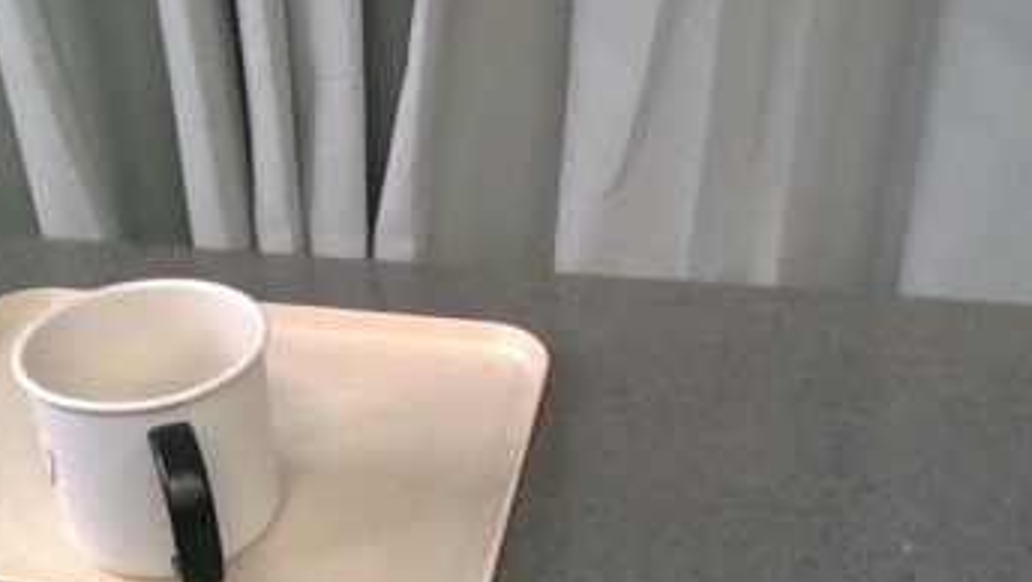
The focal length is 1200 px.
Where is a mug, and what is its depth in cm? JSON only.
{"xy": [160, 406], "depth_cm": 41.2}
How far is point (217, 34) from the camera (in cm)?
64.4
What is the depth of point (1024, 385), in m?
0.581
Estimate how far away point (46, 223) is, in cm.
73.8
